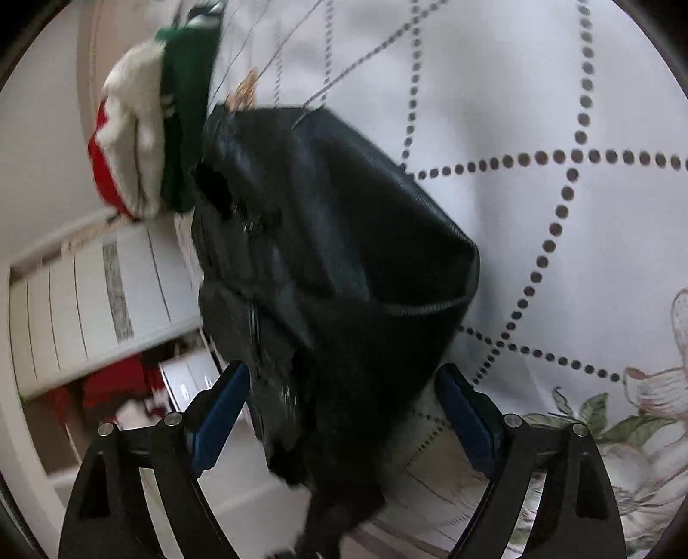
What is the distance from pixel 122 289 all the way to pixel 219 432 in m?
1.897

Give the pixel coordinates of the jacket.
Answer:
(336, 240)

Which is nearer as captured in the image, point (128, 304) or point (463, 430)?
point (463, 430)

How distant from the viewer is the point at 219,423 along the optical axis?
77 millimetres

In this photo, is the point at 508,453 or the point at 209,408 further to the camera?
the point at 209,408

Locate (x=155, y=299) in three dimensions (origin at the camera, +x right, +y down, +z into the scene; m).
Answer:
(-1.222, 0.056, 1.406)

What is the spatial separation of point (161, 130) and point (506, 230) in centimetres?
41.2

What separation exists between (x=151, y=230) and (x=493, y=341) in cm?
216.3

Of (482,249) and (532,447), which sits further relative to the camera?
(482,249)

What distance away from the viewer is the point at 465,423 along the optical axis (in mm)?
79

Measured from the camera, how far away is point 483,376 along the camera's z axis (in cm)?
9.7

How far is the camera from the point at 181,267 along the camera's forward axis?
5.183 feet

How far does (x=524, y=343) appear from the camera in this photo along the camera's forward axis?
7.9cm

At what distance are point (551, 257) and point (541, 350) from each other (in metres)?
0.035

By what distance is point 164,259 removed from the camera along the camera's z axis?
60.69 inches

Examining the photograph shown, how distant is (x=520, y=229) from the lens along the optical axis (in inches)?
2.71

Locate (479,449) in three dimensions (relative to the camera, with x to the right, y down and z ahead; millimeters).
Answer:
(45, 52, 66)

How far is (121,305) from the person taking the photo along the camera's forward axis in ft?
4.183
